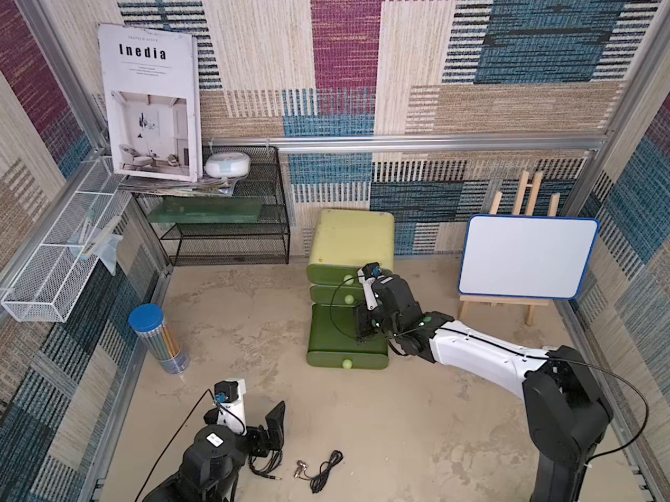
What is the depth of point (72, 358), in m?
0.847
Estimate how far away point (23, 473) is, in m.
0.717
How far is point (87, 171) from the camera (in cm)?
87.5
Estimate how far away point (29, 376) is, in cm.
73.3
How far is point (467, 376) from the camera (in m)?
0.978
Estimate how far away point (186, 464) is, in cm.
55.5
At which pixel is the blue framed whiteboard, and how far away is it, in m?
(503, 249), 0.993 m
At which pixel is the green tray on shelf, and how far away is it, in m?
(171, 210), 1.000 m
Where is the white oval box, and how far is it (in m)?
(225, 164), 0.876 m
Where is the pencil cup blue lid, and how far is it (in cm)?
(147, 320), 85.4 cm
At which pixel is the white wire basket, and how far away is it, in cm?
(46, 291), 71.1 cm
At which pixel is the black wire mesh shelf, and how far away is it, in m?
(227, 172), 0.880 m
